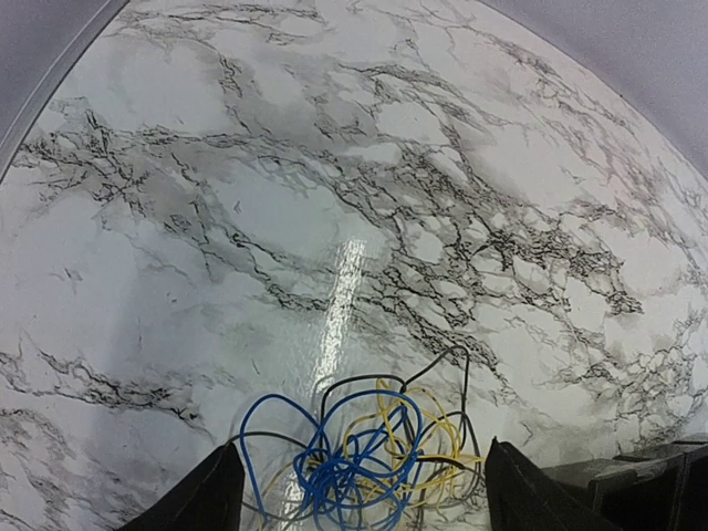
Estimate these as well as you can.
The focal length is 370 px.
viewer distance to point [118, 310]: 176mm
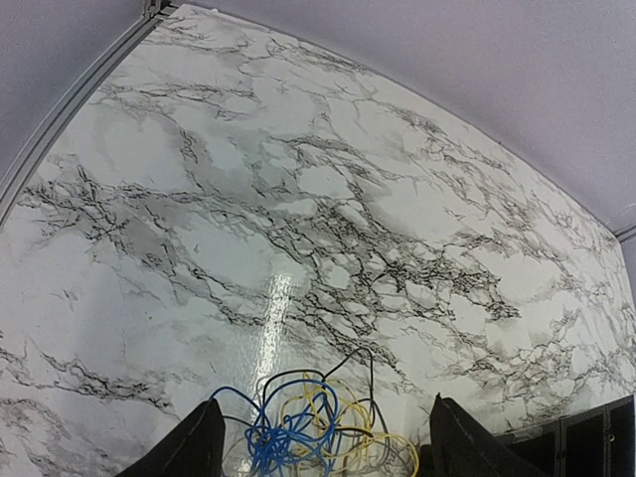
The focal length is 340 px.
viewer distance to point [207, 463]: 78mm
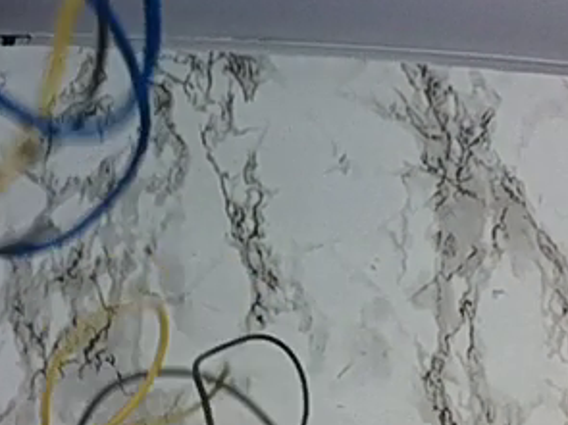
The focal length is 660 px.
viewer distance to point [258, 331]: 293mm
